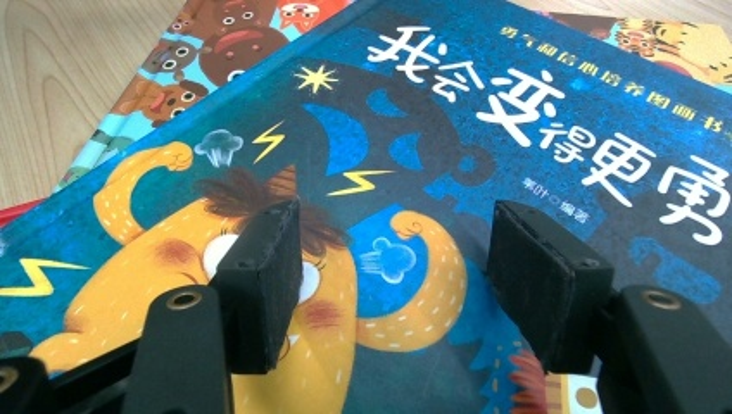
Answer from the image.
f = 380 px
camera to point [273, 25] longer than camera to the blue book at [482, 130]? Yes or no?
yes
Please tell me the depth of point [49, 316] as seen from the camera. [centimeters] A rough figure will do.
The camera is 10 cm from point [49, 316].
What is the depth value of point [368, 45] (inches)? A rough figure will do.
6 in from the camera.
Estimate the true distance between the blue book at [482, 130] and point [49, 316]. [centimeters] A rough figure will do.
Close to 14 cm.
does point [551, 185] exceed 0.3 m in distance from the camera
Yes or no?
no
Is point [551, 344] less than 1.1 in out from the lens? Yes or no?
no
